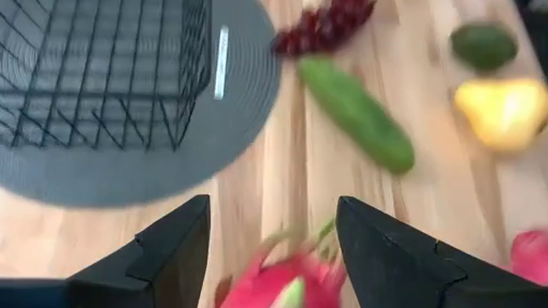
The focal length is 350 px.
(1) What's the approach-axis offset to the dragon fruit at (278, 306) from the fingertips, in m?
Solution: 0.098 m more.
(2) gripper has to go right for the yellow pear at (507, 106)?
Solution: Yes.
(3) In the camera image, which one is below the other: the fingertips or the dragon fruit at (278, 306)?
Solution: In the camera image, the dragon fruit at (278, 306) is below the fingertips.
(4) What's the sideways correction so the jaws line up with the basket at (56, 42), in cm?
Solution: Maybe 22.4 cm to the left.
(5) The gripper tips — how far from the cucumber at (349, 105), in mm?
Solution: About 266 mm straight-line.
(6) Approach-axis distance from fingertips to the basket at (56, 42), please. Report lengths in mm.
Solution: Looks like 305 mm.
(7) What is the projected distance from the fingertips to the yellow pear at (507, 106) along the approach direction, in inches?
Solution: Around 9.4 in to go.
